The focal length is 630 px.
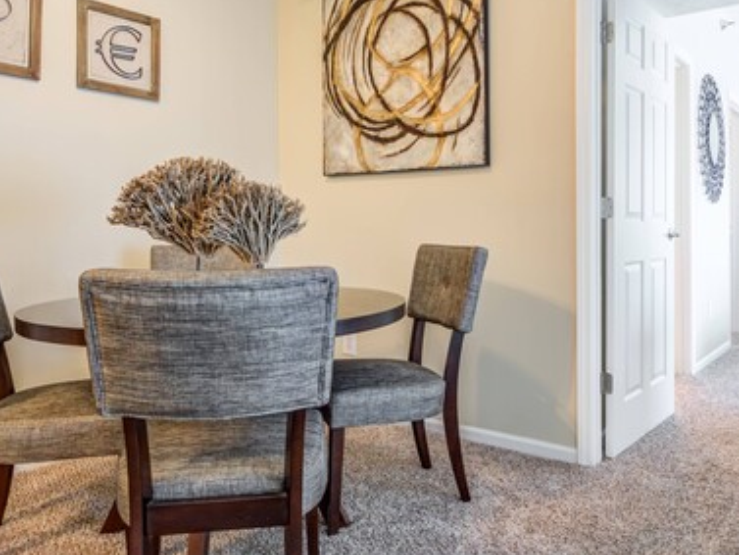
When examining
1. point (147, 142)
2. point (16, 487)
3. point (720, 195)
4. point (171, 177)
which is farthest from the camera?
point (720, 195)

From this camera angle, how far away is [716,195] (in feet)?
14.0

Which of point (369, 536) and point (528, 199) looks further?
point (528, 199)

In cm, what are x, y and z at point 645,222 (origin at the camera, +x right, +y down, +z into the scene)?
(125, -25, 274)

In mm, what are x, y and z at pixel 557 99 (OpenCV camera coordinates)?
(767, -727, 2457)

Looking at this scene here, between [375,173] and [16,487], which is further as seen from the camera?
[375,173]

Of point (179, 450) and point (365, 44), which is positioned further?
point (365, 44)

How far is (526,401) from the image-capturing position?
8.74 feet

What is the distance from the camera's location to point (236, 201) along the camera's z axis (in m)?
1.64

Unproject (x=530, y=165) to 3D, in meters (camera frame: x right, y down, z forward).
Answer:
(0.67, -0.47, 2.55)

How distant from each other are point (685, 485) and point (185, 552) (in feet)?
5.62

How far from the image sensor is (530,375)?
8.70 ft

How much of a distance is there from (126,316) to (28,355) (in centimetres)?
169

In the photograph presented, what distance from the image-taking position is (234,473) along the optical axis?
1351mm

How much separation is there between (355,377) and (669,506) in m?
1.14

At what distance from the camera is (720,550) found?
6.05 ft

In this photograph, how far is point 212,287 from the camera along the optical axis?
3.82 feet

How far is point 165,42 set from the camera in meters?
2.93

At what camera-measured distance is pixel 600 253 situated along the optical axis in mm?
2499

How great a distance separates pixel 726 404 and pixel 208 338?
3015 millimetres

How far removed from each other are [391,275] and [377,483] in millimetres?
1033

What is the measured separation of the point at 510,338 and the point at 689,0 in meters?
1.81

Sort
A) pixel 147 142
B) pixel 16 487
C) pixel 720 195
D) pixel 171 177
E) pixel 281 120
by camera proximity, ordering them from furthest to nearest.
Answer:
pixel 720 195 → pixel 281 120 → pixel 147 142 → pixel 16 487 → pixel 171 177
